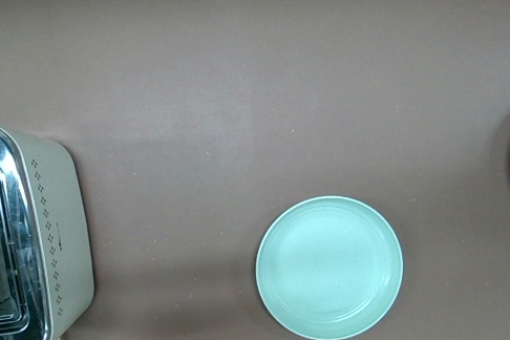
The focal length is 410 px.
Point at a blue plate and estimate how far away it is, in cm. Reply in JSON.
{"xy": [330, 261], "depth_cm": 56.4}
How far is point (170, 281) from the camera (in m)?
0.575
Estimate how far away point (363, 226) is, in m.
0.557
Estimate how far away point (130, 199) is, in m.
0.567
